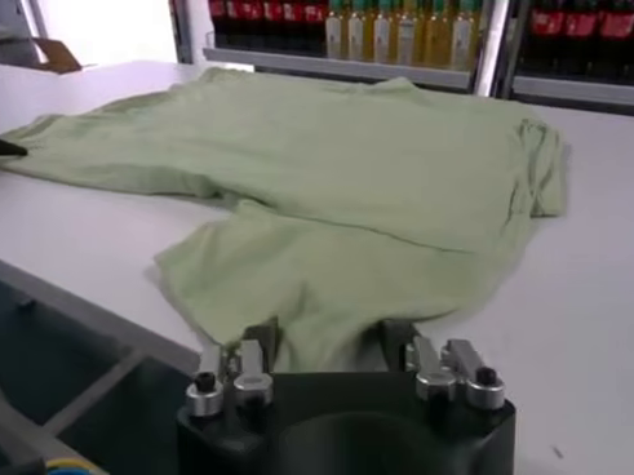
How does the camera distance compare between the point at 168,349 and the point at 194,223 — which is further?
the point at 194,223

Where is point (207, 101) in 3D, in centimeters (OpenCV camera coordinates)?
(-15.8, -19.7, 62.1)

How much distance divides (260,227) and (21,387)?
1.15 meters

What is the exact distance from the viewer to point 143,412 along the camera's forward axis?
101.0cm

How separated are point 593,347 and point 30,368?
1.33 meters

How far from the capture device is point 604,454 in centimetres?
16.9

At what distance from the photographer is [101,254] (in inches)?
11.38

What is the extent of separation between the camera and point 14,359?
1177 mm

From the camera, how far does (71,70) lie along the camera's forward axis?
2608 mm

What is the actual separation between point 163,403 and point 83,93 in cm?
71.7

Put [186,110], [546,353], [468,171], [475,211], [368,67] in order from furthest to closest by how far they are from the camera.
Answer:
[368,67] > [186,110] > [468,171] > [475,211] > [546,353]

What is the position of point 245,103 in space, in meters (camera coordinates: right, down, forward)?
(-0.099, -0.187, 0.602)

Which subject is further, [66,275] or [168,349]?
[66,275]

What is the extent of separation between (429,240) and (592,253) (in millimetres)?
117

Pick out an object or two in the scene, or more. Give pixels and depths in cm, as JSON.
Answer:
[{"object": "cloth", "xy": [329, 168], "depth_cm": 39.5}]

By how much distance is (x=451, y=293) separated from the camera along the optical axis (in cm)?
24.4

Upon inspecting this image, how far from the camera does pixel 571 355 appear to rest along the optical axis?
0.700 ft

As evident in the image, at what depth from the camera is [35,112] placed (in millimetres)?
621
